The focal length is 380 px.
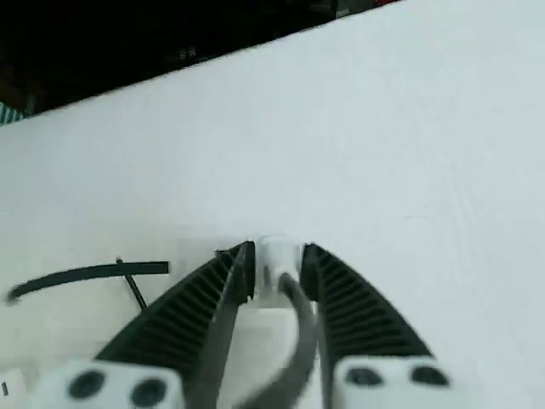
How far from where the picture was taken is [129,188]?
26.4cm

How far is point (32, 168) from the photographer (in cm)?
29.2

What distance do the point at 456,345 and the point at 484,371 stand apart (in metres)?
0.015

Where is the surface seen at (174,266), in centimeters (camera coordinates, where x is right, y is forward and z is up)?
(-6.3, 23.1, -3.7)

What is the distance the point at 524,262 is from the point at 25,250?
0.303 m

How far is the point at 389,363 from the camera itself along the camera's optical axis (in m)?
0.076

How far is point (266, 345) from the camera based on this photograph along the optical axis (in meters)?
0.201

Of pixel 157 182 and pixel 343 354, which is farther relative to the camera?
pixel 157 182

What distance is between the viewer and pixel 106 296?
9.18 inches

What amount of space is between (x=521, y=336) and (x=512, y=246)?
0.144 feet

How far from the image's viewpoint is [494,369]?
17.6 cm

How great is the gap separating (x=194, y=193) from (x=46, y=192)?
11.7 centimetres

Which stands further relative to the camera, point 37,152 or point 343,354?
point 37,152

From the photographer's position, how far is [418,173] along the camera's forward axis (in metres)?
0.224

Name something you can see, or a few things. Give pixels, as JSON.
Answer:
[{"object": "thin black cable", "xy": [85, 276]}, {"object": "small white plug", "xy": [274, 267]}, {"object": "grey cable", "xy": [299, 323]}]

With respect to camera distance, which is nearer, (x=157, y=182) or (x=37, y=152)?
(x=157, y=182)

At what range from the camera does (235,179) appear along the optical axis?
24.9 centimetres

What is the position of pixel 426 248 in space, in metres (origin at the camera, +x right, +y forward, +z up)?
(0.078, 0.205, -0.023)
